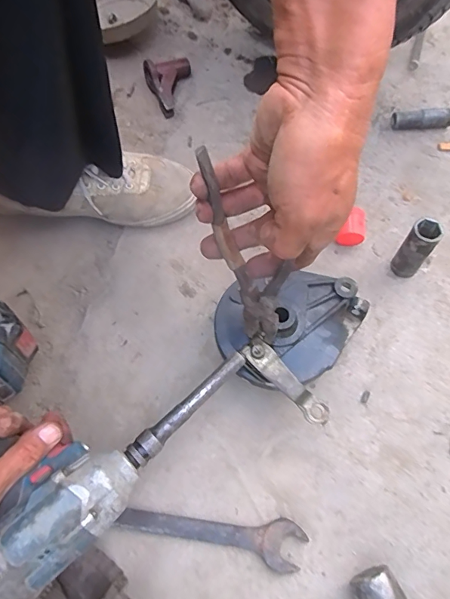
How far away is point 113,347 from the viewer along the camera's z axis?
1.588 feet

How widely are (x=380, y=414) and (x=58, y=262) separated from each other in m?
0.41

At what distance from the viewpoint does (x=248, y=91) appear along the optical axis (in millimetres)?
641

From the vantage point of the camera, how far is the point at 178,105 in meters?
0.64

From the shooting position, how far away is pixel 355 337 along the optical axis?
47.8 cm

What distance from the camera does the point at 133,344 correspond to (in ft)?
1.59

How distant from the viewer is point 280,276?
0.35 m

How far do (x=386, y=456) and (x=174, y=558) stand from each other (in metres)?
0.22

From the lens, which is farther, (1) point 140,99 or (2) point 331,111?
(1) point 140,99

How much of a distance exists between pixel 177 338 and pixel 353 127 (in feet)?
1.02

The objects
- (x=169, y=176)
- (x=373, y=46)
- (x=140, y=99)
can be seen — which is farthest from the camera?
(x=140, y=99)

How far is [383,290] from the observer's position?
0.50m

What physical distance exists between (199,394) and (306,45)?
27.7 centimetres

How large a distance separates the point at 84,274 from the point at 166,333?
5.21 inches

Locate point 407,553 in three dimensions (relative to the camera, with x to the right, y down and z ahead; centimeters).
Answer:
(16.3, 22.7, 39.3)

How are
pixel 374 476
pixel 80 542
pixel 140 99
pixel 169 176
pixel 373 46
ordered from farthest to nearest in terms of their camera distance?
pixel 140 99 > pixel 169 176 > pixel 374 476 > pixel 80 542 > pixel 373 46

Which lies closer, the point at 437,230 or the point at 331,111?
the point at 331,111

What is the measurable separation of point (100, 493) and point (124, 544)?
10.6 cm

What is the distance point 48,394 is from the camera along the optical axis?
472 mm

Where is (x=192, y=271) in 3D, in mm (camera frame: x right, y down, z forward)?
(-39, -33, 519)

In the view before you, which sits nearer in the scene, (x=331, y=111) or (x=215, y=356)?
(x=331, y=111)

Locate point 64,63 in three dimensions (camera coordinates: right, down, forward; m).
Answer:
(-0.120, -0.176, 0.327)

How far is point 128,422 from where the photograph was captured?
0.45 metres
